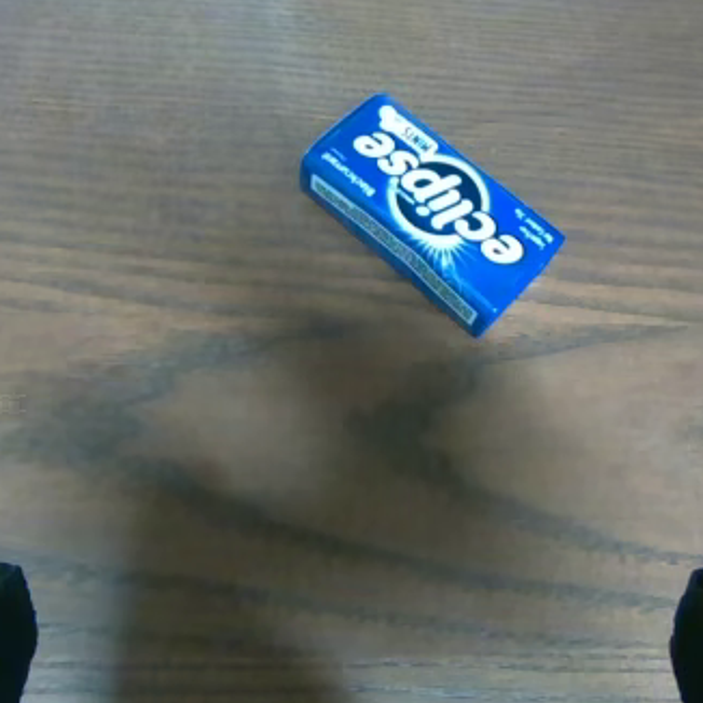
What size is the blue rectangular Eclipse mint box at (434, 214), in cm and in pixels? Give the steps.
True span ≈ 7.6 cm
Edges: (333, 128), (522, 288)
Span in pixels = √((522 − 333)² + (288 − 128)²) = 248 px
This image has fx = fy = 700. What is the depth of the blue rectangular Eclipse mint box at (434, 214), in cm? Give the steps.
Distance from the camera = focal length × true span / span in pixels = 700 × 7.6 / 248 = 21.5 cm
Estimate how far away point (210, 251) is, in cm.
22.4
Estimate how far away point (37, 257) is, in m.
0.219
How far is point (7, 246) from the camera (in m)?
0.220
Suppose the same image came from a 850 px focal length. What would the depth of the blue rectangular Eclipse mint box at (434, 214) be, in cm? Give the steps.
Distance from the camera = focal length × true span / span in pixels = 850 × 7.6 / 248 = 26.0 cm
